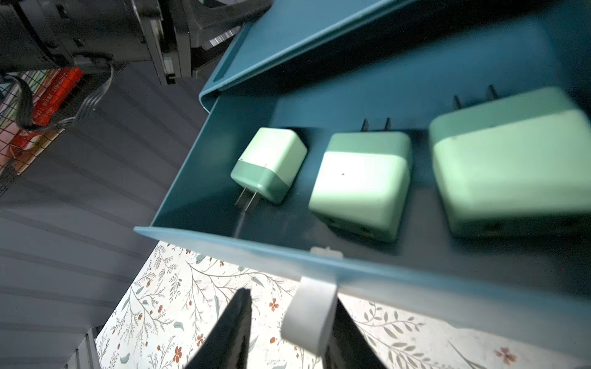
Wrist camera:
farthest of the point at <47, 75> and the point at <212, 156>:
The point at <47, 75>
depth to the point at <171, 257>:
17.5in
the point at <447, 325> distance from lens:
7.3in
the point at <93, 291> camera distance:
18.3in
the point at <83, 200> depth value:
16.9in
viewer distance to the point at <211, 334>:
2.7in
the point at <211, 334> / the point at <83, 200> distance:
21.1in
